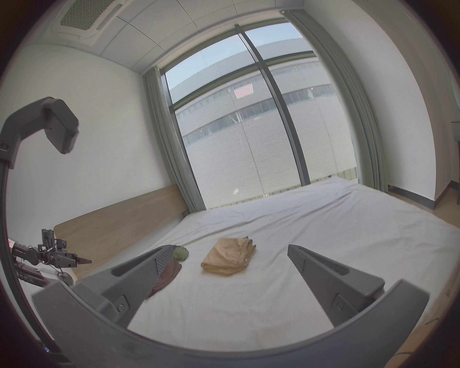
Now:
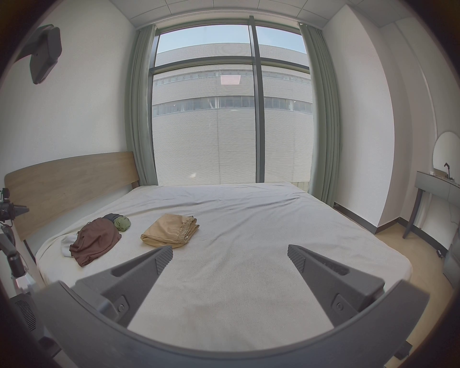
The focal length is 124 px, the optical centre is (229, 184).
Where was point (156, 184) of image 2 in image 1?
[204, 209]
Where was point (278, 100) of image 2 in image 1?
[295, 93]
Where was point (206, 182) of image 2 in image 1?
[252, 197]
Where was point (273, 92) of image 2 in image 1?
[288, 87]
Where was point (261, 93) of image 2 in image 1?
[278, 92]
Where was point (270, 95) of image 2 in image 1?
[286, 91]
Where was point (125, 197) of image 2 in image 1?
[178, 227]
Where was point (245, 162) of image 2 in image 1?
[284, 165]
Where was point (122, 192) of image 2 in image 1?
[175, 223]
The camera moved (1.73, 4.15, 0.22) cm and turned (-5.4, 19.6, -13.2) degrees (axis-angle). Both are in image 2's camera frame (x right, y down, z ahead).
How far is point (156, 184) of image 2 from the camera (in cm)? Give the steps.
Match in image 1: (204, 209)
Lens distortion: too large to triangulate
Estimated depth ≈ 150.7 cm
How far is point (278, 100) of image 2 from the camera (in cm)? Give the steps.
Match in image 1: (295, 93)
Lens distortion: too large to triangulate
Estimated depth ≈ 131.9 cm
